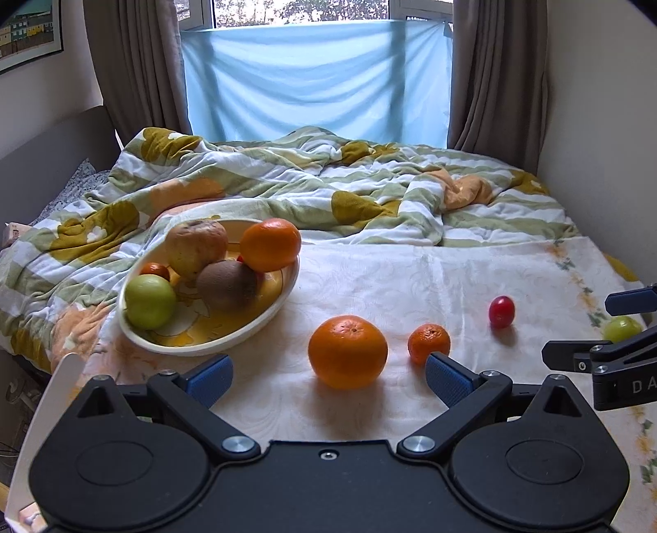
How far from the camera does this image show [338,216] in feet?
2.32

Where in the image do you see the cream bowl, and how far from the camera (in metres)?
[263, 317], 0.238 metres

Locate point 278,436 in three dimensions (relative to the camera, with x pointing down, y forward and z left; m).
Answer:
(0.108, 0.200, 0.036)

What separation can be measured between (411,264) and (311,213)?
17.00 inches

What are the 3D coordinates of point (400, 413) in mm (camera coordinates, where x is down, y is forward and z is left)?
(94, 208, -53)

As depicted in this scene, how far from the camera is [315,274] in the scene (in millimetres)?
323

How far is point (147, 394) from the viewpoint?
8.3cm

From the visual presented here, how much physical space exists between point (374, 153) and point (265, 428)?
1069 mm

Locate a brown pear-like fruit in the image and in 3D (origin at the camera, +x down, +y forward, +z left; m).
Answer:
[197, 245], at (-0.040, 0.277, 0.127)

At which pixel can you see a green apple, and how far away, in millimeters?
[150, 301], 242 millimeters

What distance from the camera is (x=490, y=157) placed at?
3.941 feet

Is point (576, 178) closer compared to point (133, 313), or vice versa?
point (133, 313)

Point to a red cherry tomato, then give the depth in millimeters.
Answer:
(501, 311), 251 millimeters

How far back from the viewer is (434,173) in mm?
836

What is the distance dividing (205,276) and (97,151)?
141.8cm

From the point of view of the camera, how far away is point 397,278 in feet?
1.03

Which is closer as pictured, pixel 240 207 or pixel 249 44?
pixel 240 207

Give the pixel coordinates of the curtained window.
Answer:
[316,78]

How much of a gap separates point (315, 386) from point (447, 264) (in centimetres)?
20.3

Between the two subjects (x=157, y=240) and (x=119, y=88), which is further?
(x=119, y=88)

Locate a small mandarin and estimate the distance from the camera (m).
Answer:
[428,343], 0.226 m

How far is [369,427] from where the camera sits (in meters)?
0.20

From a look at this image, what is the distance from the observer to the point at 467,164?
1001mm
